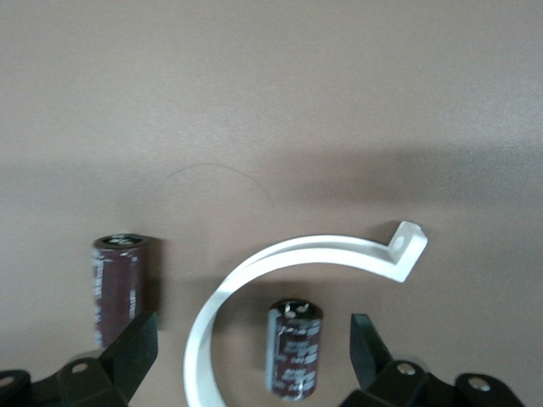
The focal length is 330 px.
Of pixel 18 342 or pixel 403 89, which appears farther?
pixel 18 342

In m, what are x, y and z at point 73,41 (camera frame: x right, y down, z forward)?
(-0.117, -0.097, 0.190)

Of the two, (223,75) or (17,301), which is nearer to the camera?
(223,75)

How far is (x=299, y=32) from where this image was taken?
17.4 centimetres

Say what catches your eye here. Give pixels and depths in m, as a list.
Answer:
- curved white clip (297, 259): 0.168 m

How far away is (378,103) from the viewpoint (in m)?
0.175

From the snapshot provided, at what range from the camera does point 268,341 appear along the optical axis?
18.1 centimetres

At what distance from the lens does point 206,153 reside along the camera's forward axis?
0.625 feet

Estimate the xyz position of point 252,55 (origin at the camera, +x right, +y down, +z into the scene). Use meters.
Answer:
(-0.012, -0.083, 0.179)

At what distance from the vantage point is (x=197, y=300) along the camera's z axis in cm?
20.6

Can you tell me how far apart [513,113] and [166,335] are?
0.238 m

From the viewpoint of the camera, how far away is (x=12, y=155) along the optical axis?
0.206m

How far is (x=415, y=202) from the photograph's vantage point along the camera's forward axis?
180mm

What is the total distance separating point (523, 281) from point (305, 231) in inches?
4.86

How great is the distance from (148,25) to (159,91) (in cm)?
3.6

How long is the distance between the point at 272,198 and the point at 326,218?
32 mm

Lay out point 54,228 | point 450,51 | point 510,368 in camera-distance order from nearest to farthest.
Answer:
1. point 450,51
2. point 510,368
3. point 54,228

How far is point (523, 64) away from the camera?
6.43 inches
